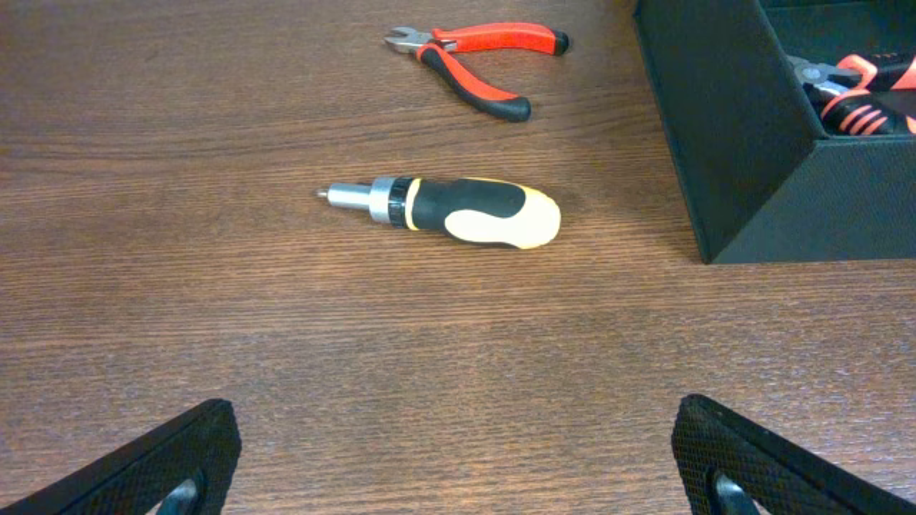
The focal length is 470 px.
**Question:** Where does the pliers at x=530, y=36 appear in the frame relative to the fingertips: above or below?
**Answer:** In the frame, the pliers at x=530, y=36 is above the fingertips.

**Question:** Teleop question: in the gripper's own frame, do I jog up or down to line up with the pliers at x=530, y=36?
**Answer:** It's up.

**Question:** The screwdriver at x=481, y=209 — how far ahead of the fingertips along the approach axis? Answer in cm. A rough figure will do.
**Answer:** The screwdriver at x=481, y=209: 12cm.

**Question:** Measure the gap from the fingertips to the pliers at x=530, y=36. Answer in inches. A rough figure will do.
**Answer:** The pliers at x=530, y=36 is 10in away.

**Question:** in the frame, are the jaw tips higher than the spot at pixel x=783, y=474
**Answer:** Yes.

